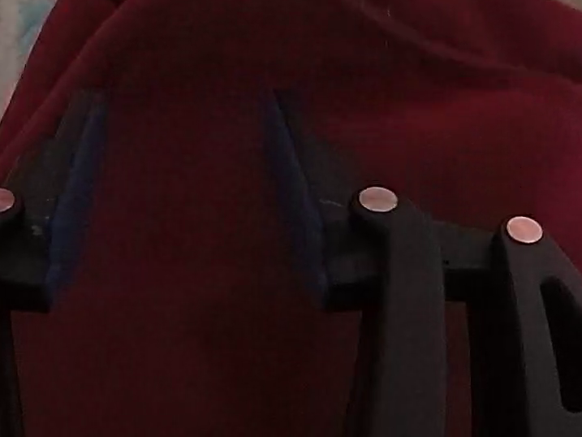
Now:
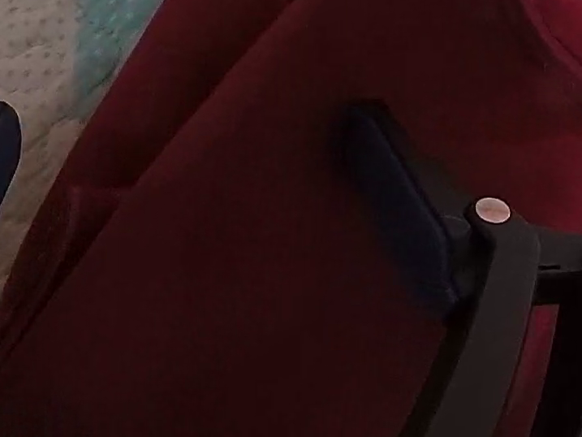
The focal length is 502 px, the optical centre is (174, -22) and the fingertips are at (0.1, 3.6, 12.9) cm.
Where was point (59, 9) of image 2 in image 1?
[6, 51]
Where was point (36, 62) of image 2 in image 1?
out of view
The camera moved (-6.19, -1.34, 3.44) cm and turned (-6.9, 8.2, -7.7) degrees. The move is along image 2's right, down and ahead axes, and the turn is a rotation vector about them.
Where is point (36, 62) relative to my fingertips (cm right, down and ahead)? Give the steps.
Same point in image 1: out of view, so can't triangulate
Depth ≈ 14.0 cm
Right of the camera ≈ -4.0 cm
Down from the camera ≈ 2.4 cm
Offset = (right, down, depth) - fingertips = (-4.0, 2.4, 14.0) - (0.1, 3.6, 12.9) = (-4.1, -1.2, 1.1) cm
Between the fingers? maybe
